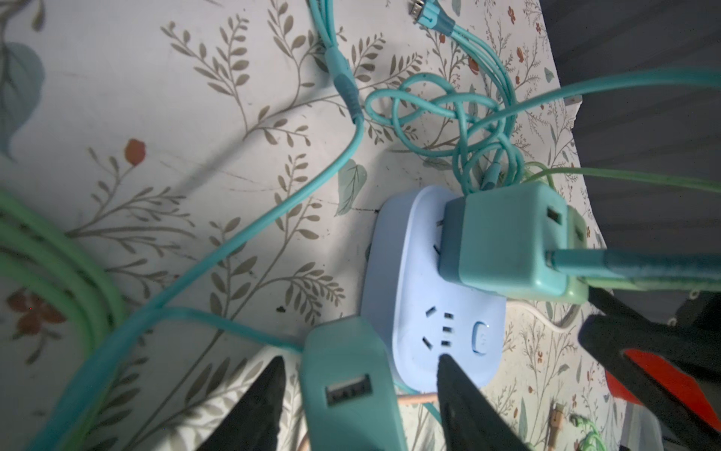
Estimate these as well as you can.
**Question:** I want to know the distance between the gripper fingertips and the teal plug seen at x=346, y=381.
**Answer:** 14mm.

